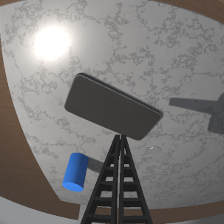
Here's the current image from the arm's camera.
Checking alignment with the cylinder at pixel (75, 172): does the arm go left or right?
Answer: Left.
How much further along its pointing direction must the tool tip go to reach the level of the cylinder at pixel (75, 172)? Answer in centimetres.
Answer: Around 3.6 cm forward.
